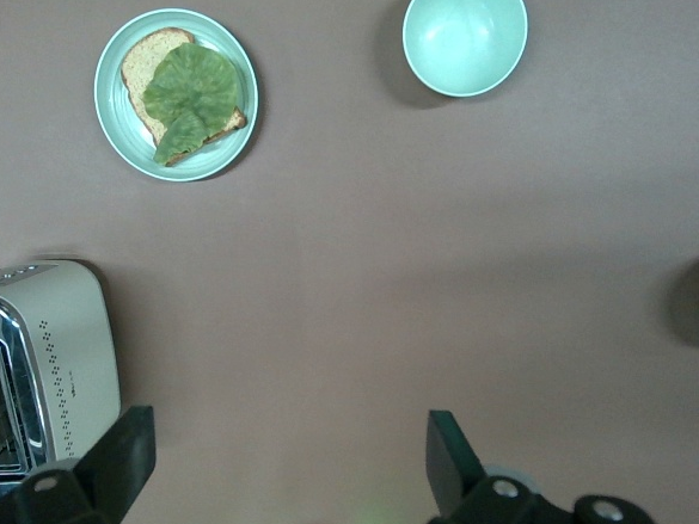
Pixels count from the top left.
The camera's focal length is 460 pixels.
What's the approach-axis offset to the toaster at <23, 336> from the fingertips? (Unit: mm)
295 millimeters
Could you work out how far sideways the hand has to go to line up with the toaster at <23, 336>? (Unit: mm)
Left by 290 millimeters
